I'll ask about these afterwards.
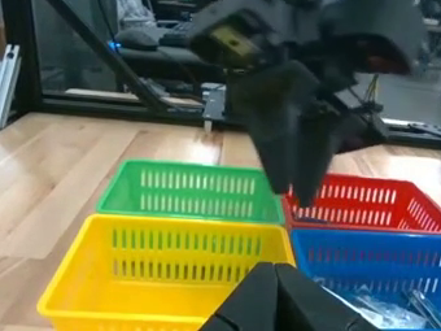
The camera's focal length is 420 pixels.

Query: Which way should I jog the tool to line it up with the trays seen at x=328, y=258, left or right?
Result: Right
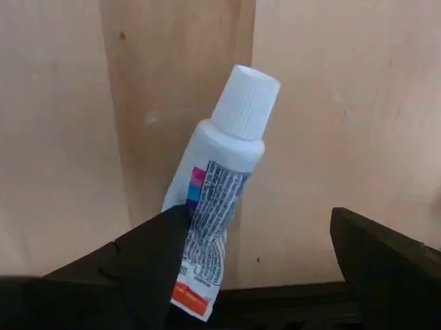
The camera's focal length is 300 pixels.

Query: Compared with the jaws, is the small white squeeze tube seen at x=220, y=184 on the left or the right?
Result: Left
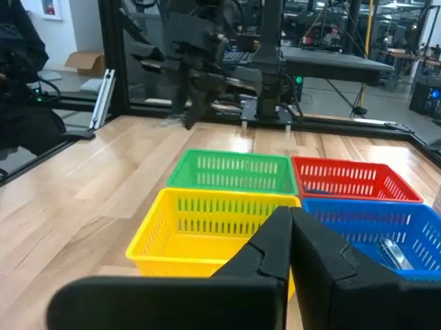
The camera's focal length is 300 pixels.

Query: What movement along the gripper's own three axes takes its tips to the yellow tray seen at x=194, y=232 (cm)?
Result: Left: 9.3 cm, then down: 13.6 cm, then forward: 19.9 cm
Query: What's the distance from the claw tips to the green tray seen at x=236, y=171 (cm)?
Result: About 33.7 cm
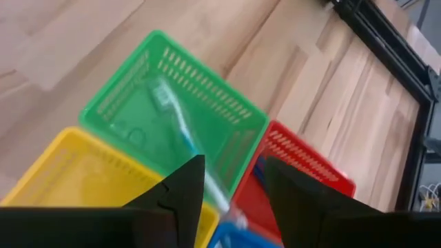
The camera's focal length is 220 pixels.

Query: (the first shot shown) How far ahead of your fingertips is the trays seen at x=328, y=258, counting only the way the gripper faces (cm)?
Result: About 20.8 cm
